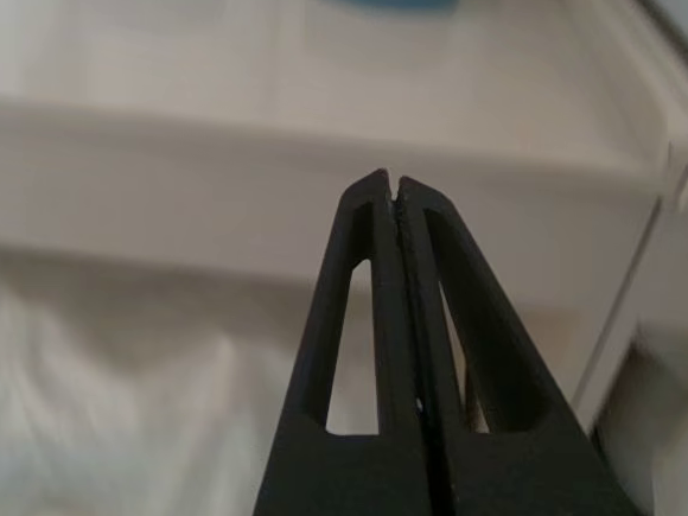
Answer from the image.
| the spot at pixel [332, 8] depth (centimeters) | 53.8 |
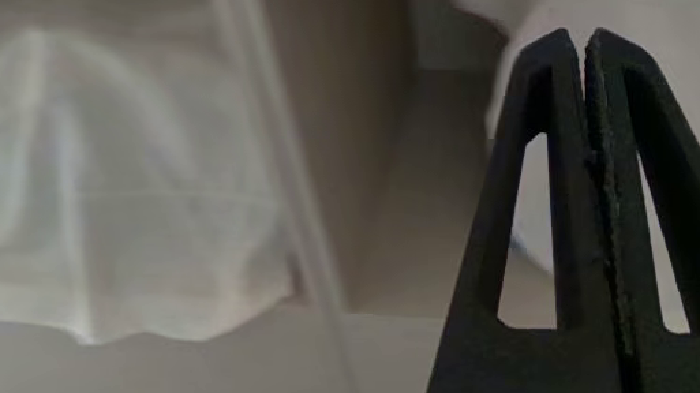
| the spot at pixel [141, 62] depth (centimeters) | 81.1 |
